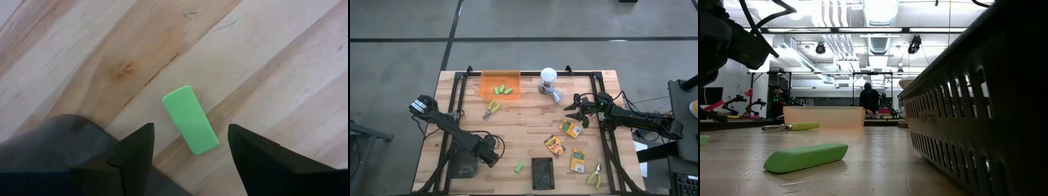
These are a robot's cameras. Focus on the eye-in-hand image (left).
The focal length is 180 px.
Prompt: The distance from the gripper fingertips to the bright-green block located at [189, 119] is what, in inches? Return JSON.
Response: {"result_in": 0.9}

